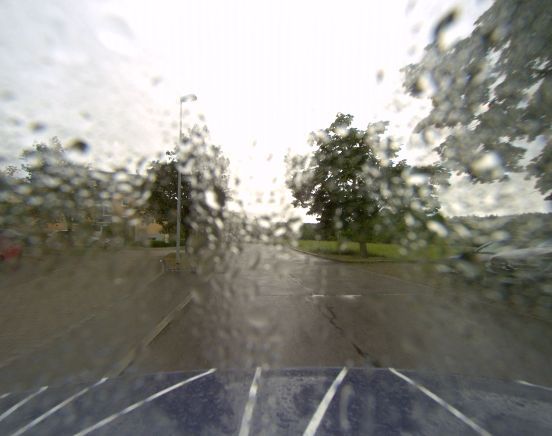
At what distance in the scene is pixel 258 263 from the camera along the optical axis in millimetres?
15483

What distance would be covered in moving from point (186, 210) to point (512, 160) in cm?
1323

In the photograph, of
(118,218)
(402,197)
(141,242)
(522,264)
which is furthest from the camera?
(118,218)

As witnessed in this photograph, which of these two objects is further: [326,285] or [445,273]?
[445,273]

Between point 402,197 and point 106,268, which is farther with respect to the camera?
point 402,197

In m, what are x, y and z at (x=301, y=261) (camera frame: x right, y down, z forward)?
(1.43, 2.63, 15.15)

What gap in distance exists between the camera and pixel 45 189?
1802 centimetres

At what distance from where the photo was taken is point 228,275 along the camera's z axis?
10.8 metres

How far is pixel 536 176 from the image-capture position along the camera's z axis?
7.51 m

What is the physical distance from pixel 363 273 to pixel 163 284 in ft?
25.9

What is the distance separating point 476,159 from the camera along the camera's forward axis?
234 inches

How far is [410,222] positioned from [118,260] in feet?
59.1

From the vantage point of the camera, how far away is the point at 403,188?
1613cm

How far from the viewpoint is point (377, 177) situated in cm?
1710

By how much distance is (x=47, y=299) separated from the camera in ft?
20.5

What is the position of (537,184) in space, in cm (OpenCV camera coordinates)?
(760, -94, 814)

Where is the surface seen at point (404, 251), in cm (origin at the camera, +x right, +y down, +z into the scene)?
(1773, 478, 3676)

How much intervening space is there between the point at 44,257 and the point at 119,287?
11.0m

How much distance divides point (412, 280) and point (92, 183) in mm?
19913

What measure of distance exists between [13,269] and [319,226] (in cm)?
1805

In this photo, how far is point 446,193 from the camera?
1545 cm

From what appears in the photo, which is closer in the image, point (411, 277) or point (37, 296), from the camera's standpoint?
point (37, 296)

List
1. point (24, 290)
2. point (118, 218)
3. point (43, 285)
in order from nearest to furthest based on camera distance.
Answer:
point (24, 290) < point (43, 285) < point (118, 218)
